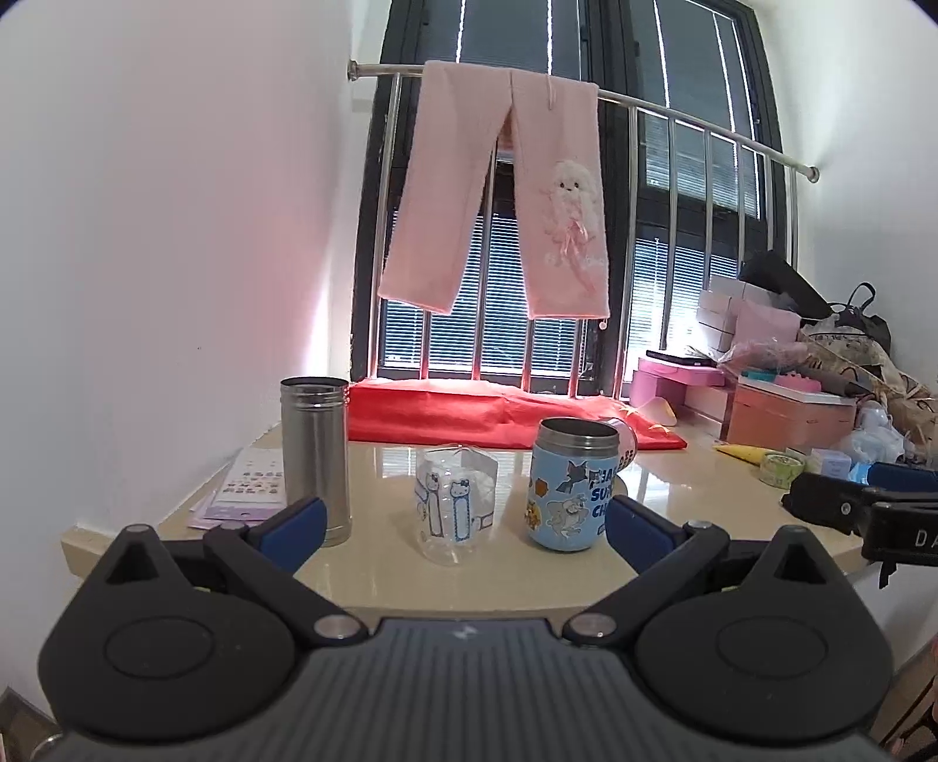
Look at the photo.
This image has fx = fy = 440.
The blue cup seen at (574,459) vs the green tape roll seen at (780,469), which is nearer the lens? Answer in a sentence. Weighing the blue cup seen at (574,459) against the green tape roll seen at (780,469) for camera distance, the nearer is the blue cup.
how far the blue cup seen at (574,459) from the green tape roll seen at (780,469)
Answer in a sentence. From the blue cup seen at (574,459) to the green tape roll seen at (780,469) it is 441 mm.
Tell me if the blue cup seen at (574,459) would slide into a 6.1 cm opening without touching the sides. Nope.
